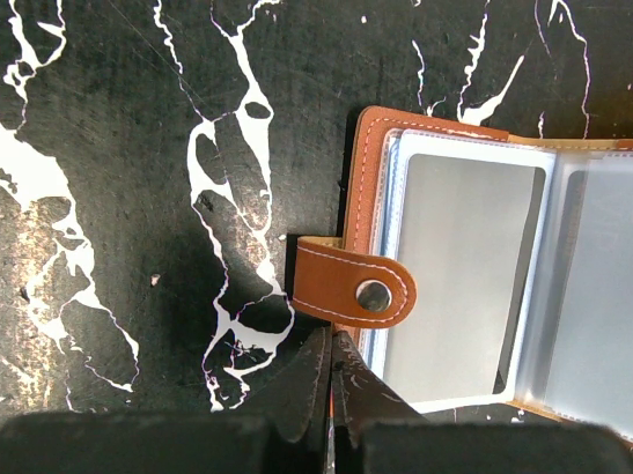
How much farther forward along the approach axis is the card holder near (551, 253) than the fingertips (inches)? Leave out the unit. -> 1.2
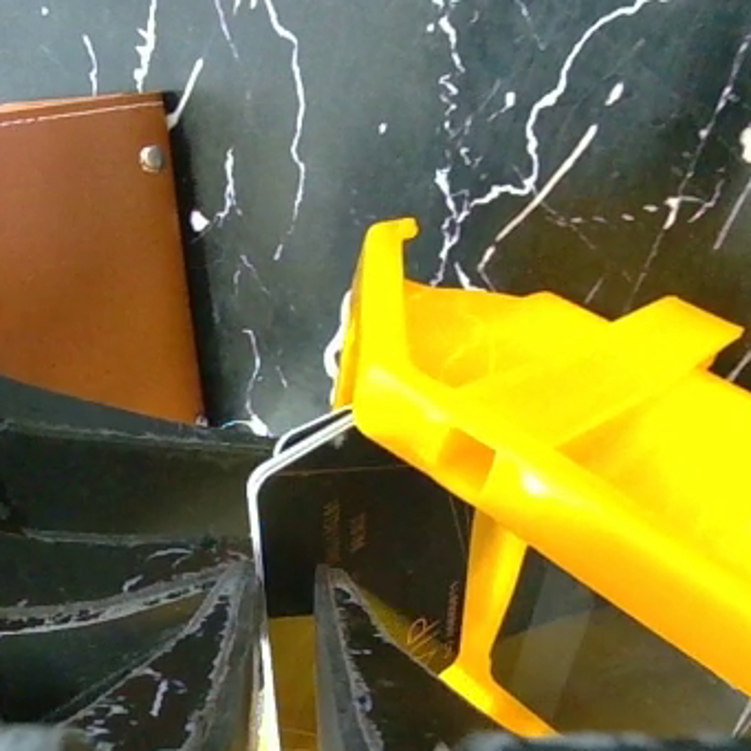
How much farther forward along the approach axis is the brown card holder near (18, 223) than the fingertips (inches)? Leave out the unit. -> 4.1
